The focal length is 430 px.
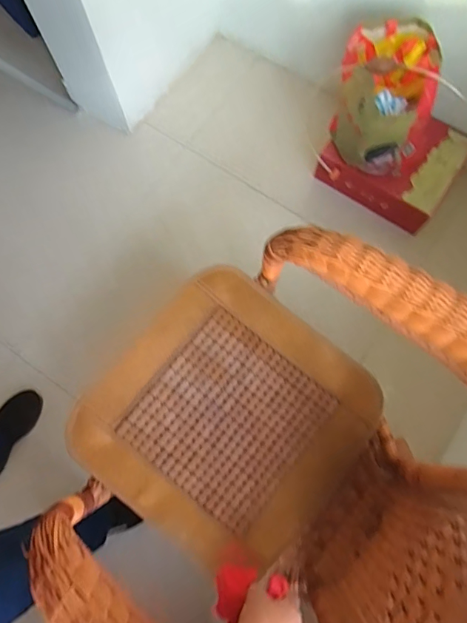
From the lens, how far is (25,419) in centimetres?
112.0

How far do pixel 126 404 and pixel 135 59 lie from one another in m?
1.32

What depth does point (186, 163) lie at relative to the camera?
1.36 metres

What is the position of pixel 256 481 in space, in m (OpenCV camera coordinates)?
(0.041, 0.299, 0.761)

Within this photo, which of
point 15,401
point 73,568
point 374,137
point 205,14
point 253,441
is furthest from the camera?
point 205,14

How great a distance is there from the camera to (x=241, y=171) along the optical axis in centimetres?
135.9

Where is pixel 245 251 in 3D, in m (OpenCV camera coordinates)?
(0.039, -0.195, 1.415)

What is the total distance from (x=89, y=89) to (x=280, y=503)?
1.37m

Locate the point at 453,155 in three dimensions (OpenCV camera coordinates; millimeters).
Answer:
(615, -435, 1209)

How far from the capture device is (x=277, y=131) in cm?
134.6

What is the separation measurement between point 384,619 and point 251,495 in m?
0.27

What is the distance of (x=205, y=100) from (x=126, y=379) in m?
1.01

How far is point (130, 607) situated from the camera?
53.1 centimetres

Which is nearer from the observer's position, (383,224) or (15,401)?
(15,401)

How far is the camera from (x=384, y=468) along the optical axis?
0.76m

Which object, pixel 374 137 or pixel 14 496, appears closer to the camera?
pixel 374 137

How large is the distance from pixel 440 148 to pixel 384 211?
0.23 m

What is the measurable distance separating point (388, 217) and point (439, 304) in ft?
2.77

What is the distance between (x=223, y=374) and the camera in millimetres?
789

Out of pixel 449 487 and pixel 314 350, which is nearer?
pixel 449 487

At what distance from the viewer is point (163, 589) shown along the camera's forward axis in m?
1.04

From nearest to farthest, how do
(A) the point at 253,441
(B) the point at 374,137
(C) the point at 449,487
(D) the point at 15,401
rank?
(C) the point at 449,487 < (A) the point at 253,441 < (B) the point at 374,137 < (D) the point at 15,401

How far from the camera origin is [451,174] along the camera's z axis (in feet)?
3.97
